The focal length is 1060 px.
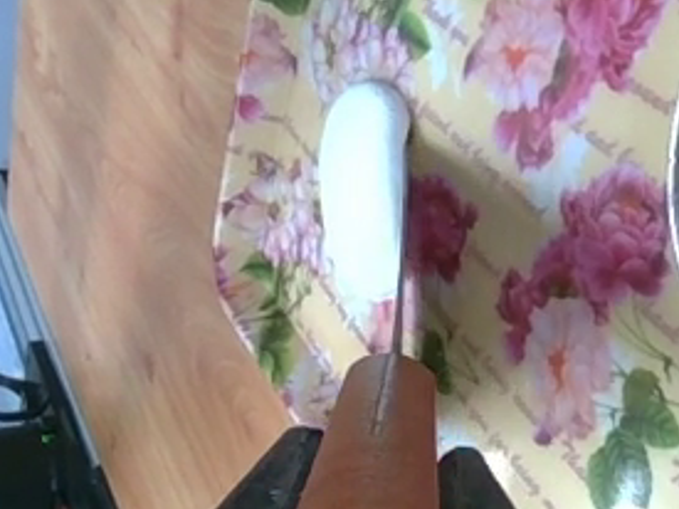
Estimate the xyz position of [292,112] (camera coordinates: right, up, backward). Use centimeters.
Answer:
(-1.5, 4.8, -37.0)

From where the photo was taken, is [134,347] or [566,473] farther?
[134,347]

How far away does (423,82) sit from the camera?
288 mm

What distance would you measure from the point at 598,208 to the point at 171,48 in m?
0.30

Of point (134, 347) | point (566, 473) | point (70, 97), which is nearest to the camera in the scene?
point (566, 473)

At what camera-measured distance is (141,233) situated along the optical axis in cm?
53.6

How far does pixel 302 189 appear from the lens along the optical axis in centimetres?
36.4

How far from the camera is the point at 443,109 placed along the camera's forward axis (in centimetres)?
28.0

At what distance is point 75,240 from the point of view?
25.93 inches

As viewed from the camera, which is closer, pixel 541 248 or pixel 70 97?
pixel 541 248

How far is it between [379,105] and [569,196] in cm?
8.3

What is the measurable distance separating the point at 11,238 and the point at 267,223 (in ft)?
1.64

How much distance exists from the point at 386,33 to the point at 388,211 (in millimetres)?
52

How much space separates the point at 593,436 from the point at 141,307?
0.35m

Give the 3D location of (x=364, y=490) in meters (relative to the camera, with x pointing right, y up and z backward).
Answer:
(0.003, -0.025, -0.111)

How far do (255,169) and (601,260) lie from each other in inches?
7.20

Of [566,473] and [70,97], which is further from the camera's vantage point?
[70,97]

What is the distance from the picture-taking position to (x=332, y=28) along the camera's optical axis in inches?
13.27

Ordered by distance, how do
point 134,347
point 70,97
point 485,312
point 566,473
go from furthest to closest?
point 70,97 → point 134,347 → point 485,312 → point 566,473

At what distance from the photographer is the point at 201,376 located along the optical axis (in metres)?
0.47

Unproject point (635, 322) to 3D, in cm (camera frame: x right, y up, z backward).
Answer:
(6.2, -1.4, -21.6)

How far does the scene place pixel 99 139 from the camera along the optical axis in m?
0.59

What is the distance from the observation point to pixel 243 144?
38.0cm
